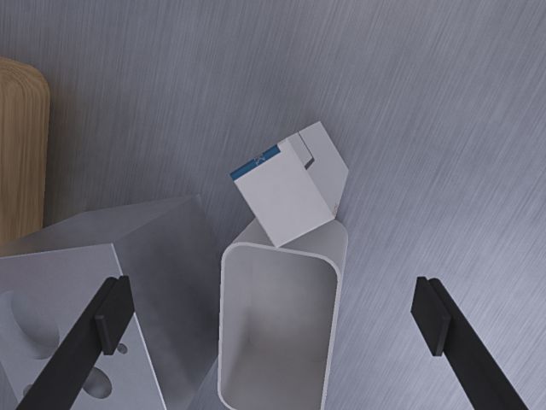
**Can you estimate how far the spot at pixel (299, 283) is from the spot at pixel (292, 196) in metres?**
0.11 meters

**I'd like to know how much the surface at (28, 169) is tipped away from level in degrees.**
90 degrees

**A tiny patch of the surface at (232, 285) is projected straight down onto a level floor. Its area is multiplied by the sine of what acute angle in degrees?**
0 degrees

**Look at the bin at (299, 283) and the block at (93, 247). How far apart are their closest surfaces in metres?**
0.01 meters

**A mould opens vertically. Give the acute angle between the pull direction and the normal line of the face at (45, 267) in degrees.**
0 degrees

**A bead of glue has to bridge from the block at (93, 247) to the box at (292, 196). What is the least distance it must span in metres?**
0.06 meters

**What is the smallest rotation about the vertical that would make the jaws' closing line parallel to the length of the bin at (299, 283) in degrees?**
86 degrees

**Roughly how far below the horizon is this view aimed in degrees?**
69 degrees

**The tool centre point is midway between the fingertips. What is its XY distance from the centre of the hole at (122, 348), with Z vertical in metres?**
0.09 meters

